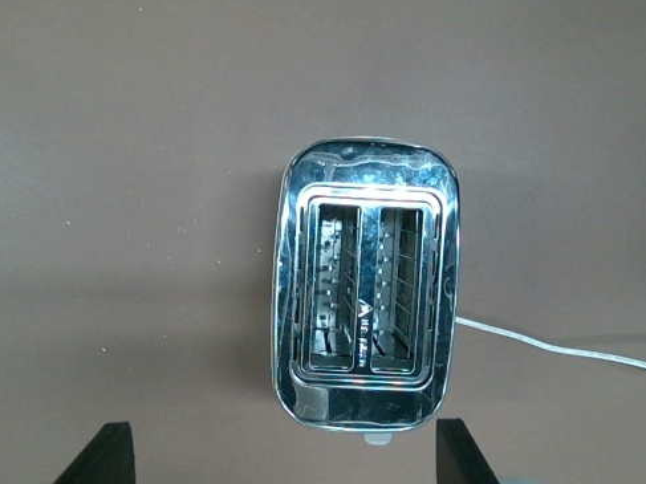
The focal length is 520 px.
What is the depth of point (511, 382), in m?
0.62
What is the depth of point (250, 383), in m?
0.62
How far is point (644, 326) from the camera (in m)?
0.62
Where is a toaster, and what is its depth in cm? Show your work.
Location: (366, 283)
Endpoints: (356, 430), (373, 138)
Span in the image = √((373 − 356)² + (430 − 138)²) = 292 px
Physical span ≈ 24.9 cm
Depth = focal length × physical span / span in the image = 520 × 24.9 / 292 = 44.3 cm
